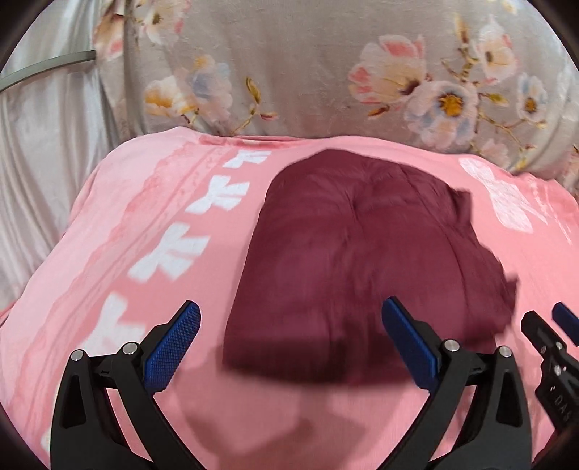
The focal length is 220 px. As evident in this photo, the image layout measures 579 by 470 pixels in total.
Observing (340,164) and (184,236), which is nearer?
(340,164)

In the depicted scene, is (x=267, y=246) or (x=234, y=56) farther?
(x=234, y=56)

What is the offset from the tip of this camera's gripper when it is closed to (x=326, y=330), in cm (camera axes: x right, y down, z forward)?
(2.3, 2.4, -0.6)

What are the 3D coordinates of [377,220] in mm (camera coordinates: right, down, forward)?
(72, -11, 171)

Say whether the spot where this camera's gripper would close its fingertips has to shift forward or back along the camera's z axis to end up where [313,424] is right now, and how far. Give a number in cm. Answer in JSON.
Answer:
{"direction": "back", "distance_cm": 1.9}

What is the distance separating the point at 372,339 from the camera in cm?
11.7

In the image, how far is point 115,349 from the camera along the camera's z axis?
150mm

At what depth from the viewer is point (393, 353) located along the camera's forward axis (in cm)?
11.3

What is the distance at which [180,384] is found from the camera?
0.135 metres

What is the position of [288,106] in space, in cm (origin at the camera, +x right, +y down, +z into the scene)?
(-0.3, -29.0, 44.7)

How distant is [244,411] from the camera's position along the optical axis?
0.398 ft

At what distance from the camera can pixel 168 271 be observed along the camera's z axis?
24.0cm

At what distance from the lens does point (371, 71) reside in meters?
0.340

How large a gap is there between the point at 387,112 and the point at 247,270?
46.6cm

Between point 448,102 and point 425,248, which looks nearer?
point 425,248

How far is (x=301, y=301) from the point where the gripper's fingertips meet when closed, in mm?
12

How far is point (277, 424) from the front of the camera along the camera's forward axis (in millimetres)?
113

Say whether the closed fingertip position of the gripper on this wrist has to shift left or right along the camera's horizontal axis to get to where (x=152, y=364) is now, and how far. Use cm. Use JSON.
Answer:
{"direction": "left", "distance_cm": 4.9}

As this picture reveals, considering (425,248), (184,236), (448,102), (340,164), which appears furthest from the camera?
(448,102)

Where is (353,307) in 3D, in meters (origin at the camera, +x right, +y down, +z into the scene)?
(0.039, 0.044, 0.126)

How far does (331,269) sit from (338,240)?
0.026m

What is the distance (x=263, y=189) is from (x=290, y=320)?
0.909ft

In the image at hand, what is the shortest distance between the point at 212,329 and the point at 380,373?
0.145m

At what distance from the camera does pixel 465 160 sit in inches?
16.44

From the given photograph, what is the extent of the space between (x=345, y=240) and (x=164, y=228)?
28.2 centimetres

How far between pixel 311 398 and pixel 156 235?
0.997 ft

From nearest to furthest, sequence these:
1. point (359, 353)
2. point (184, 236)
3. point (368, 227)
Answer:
1. point (359, 353)
2. point (368, 227)
3. point (184, 236)
